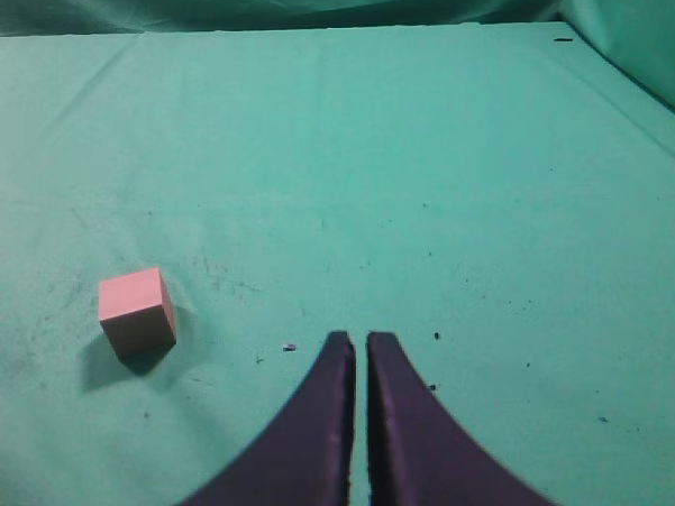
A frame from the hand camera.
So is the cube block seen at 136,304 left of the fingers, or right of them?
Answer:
left
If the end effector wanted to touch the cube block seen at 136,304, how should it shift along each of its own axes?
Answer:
107 mm to the left, 80 mm down, 135 mm forward
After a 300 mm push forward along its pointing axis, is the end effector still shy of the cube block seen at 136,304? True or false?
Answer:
false
